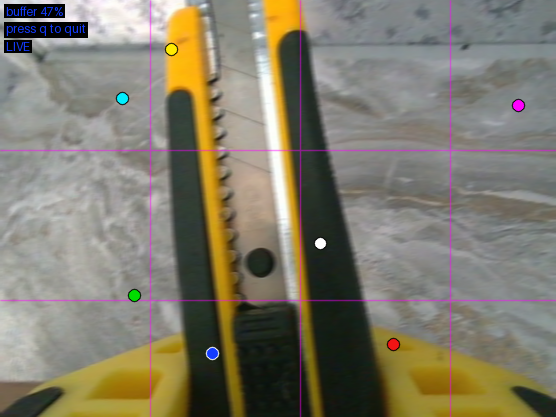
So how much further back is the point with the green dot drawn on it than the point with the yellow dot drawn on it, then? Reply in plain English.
From the camera, the point with the green dot drawn on it is more distant than the point with the yellow dot drawn on it by 242 mm.

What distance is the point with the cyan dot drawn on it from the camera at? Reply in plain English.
In camera coordinates, the point with the cyan dot drawn on it has a depth of 438 mm.

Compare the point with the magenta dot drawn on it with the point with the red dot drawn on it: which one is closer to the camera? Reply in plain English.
Measured from the camera, the closer of the point with the magenta dot drawn on it and the point with the red dot drawn on it is the point with the red dot drawn on it.

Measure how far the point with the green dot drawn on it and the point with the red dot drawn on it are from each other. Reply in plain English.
The estimated distance from the point with the red dot drawn on it to the point with the green dot drawn on it is 283 mm.

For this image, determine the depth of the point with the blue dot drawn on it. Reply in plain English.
The distance from the camera to the point with the blue dot drawn on it comes out to 69 mm.

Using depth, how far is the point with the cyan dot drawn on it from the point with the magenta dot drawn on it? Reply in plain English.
Measured in 3D, the distance from the point with the cyan dot drawn on it to the point with the magenta dot drawn on it is 397 mm.

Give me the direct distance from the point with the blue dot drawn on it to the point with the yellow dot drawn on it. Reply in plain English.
The direct distance between the point with the blue dot drawn on it and the point with the yellow dot drawn on it works out to 60 mm.

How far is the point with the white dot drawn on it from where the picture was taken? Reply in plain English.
The scene depth at the point with the white dot drawn on it is 66 mm.

